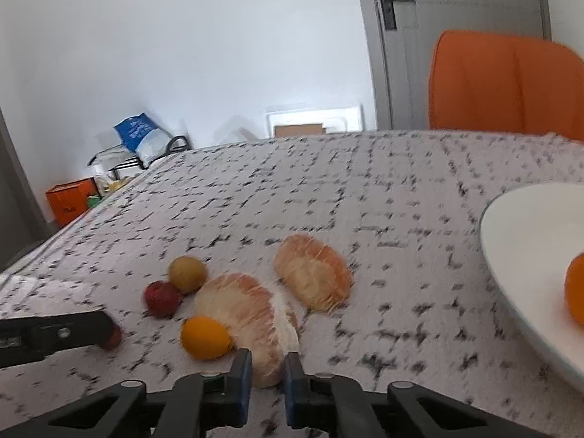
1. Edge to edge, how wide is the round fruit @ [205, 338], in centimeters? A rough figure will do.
3
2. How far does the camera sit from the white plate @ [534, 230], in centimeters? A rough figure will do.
19
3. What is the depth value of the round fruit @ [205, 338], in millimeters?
182
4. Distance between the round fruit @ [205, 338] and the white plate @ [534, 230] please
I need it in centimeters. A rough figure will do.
22
